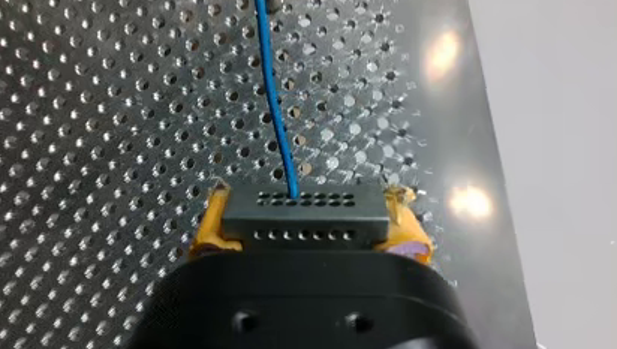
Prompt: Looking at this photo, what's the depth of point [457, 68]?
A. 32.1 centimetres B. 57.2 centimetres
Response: A

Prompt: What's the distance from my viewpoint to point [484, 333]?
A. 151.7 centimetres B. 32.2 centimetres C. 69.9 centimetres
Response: B

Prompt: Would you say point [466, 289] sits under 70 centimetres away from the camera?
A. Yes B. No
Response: A

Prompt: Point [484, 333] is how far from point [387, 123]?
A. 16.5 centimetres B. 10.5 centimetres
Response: A

